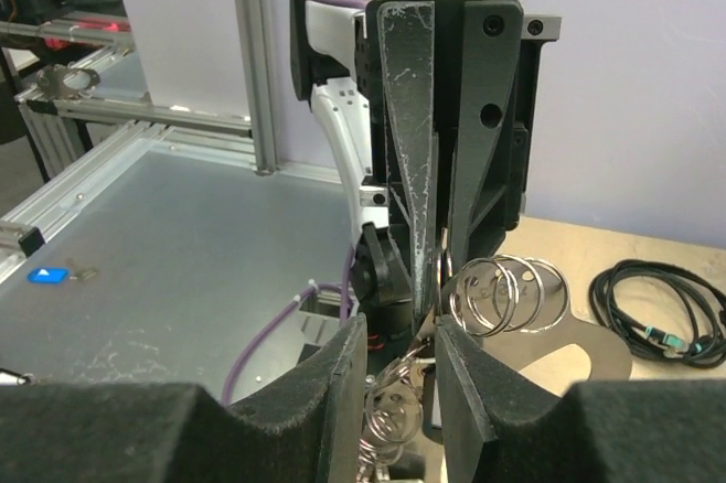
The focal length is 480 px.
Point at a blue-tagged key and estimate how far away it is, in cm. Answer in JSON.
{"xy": [43, 276], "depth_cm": 57.3}
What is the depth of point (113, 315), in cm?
54.2
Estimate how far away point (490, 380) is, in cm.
8.3
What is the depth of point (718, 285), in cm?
66.5
